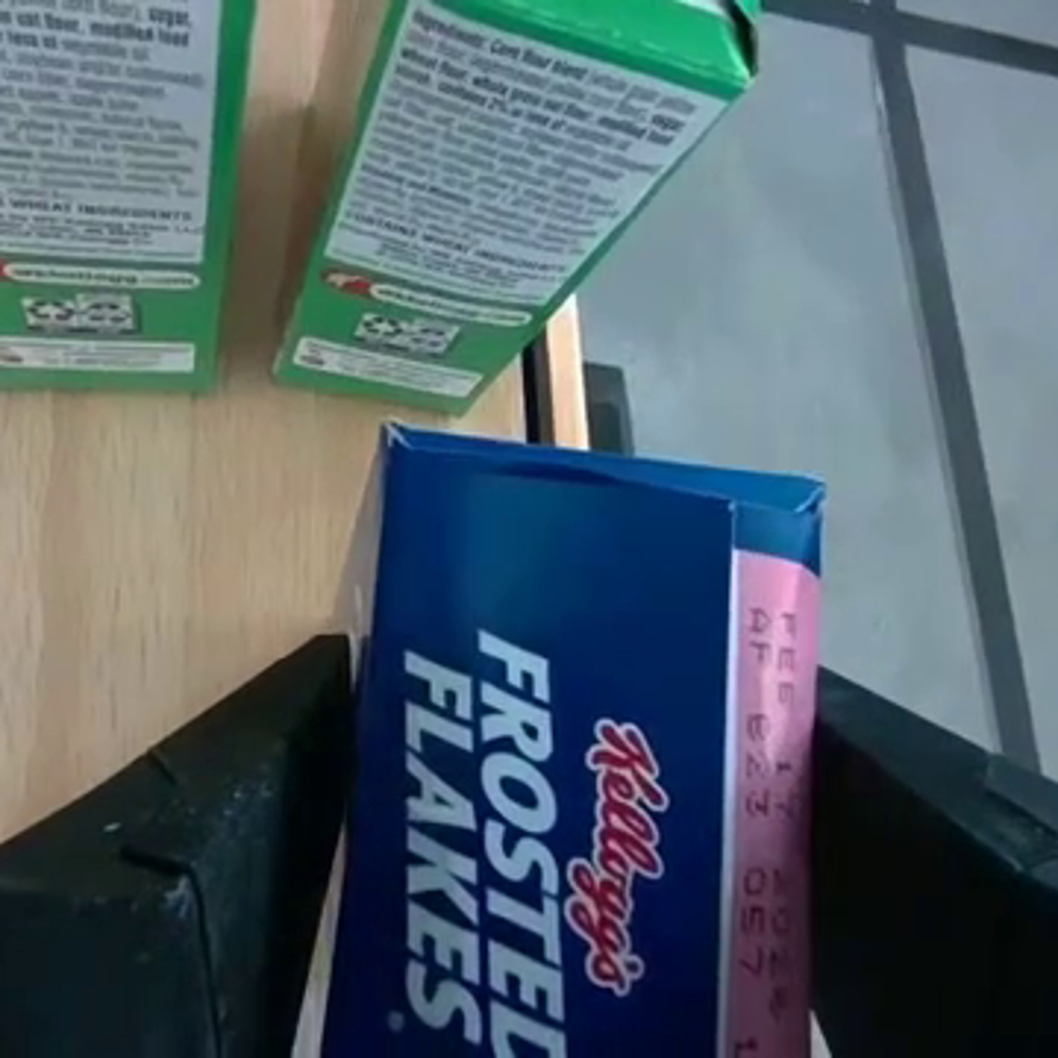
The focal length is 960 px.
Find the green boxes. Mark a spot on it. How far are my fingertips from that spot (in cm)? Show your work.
Where the fingertips would meet: at (561, 684), depth: about 10.9 cm
Green boxes: at (518, 177), depth: about 12.3 cm
Forward = object depth - fingertip depth = 12.3 - 10.9 = 1.4 cm
Right of the fingertips: about -0.4 cm
Down from the fingertips: about -6.3 cm
Distance = sqrt(forward^2 + right^2 + down^2) = sqrt(1.4^2 + (-0.4)^2 + (-6.3)^2) = 6.5 cm
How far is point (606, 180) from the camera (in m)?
0.122
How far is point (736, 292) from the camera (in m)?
1.494
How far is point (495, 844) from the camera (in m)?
0.078
